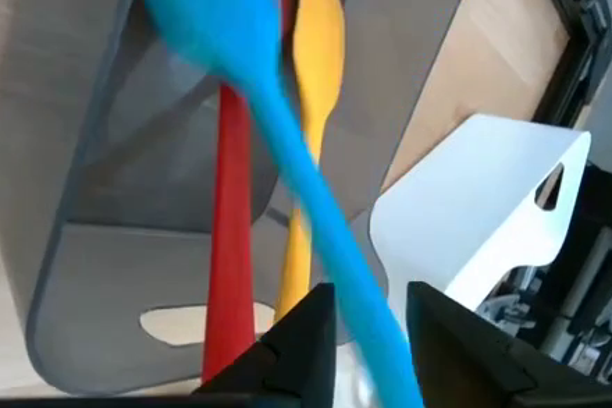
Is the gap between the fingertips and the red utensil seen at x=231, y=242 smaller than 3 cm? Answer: no
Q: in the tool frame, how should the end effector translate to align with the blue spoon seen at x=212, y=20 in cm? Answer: left by 4.3 cm, then up by 6.5 cm
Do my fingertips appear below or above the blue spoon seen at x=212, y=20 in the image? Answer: below
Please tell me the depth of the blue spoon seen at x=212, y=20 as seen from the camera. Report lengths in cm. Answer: ~12.7 cm
